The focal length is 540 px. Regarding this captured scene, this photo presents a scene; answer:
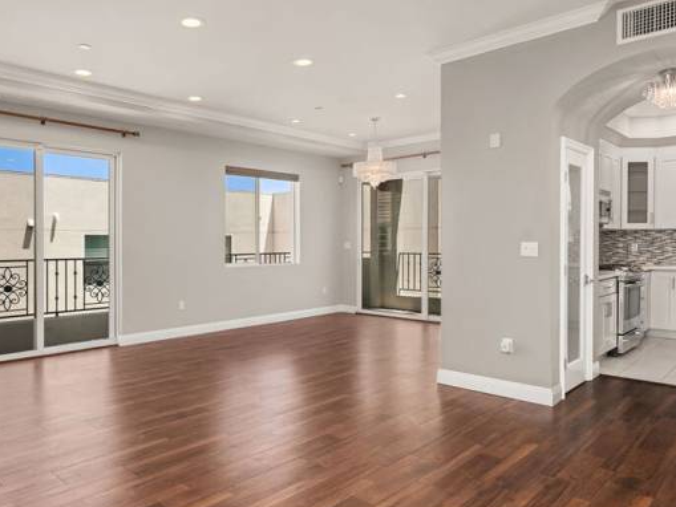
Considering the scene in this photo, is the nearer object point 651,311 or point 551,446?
point 551,446

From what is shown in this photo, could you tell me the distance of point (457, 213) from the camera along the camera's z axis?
4.79 metres

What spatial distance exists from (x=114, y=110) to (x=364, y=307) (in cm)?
543

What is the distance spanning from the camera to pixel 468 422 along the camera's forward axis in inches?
152

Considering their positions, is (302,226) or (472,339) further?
(302,226)

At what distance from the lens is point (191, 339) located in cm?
688

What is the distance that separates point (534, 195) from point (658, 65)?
119cm

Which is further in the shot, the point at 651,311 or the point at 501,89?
the point at 651,311

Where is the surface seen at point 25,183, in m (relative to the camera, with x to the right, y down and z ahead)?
(-3.41, -0.77, 5.59)

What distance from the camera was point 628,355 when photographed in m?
6.31

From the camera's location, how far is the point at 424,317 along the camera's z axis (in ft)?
28.8

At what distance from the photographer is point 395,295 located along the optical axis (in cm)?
939

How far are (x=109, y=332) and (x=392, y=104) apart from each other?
14.4ft

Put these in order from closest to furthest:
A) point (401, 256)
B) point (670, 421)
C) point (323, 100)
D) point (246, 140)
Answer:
point (670, 421), point (323, 100), point (246, 140), point (401, 256)

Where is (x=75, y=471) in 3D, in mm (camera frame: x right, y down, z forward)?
(-1421, 1183, 2783)

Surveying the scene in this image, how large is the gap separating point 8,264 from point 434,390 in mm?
5290

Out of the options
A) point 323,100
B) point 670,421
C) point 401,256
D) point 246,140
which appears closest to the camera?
point 670,421

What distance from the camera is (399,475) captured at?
293 centimetres

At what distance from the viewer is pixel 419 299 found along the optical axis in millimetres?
9089

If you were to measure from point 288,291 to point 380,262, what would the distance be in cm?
175

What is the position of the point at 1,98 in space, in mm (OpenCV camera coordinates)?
(-3393, -1567, 5142)

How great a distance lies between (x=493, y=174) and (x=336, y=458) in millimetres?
2643

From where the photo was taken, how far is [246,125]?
23.6ft
